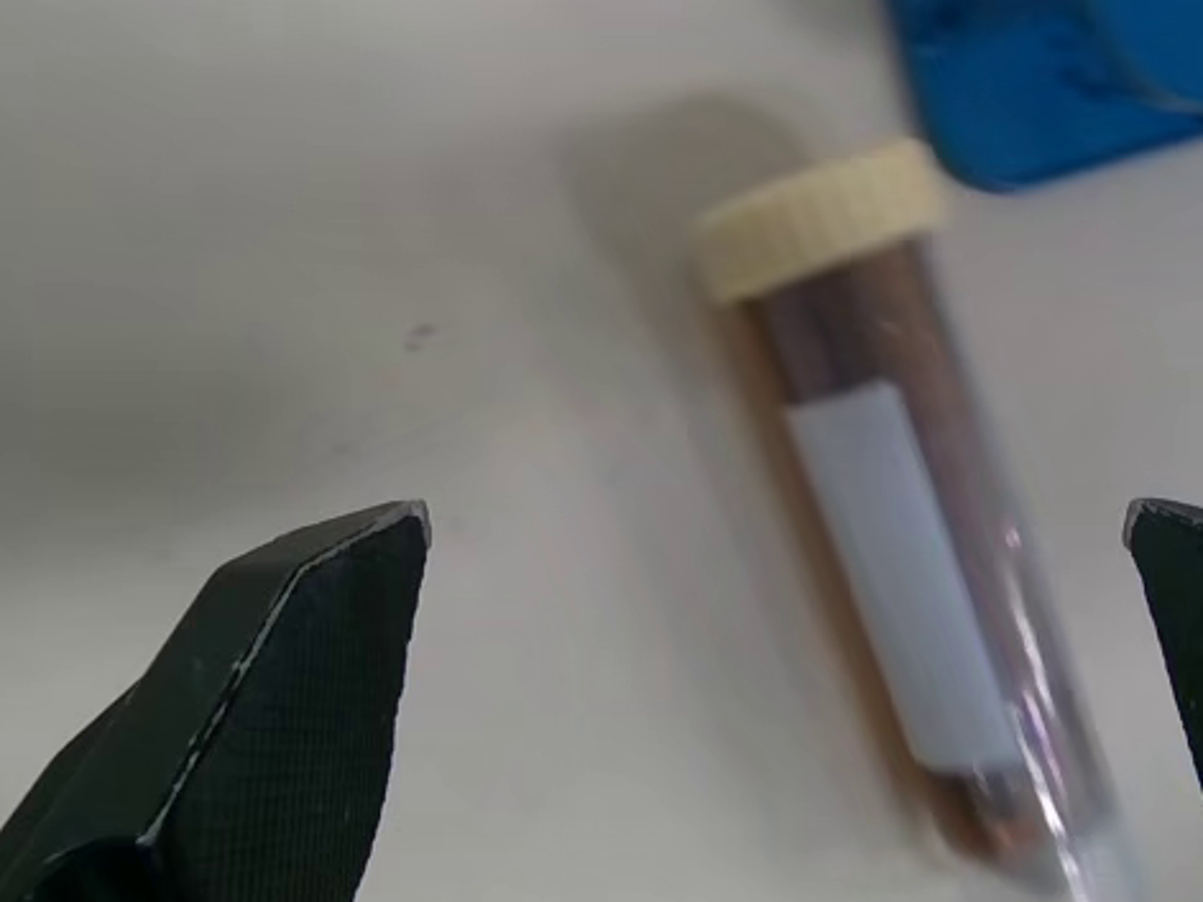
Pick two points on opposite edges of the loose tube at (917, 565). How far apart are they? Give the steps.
Actual span ≈ 10.3 cm
Opposite edges: (807, 175), (1003, 871)
Span in pixels = √((1003 − 807)² + (871 − 175)²) = 723 px
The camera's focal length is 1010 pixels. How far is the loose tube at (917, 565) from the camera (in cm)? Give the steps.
Distance from the camera = focal length × actual span / span in pixels = 1010 × 10.3 / 723 = 14.4 cm
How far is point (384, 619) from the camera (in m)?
0.090
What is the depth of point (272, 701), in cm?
6.8
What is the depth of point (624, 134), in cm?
15.0
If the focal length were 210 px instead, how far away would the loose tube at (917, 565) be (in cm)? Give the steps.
Distance from the camera = focal length × actual span / span in pixels = 210 × 10.3 / 723 = 3.0 cm
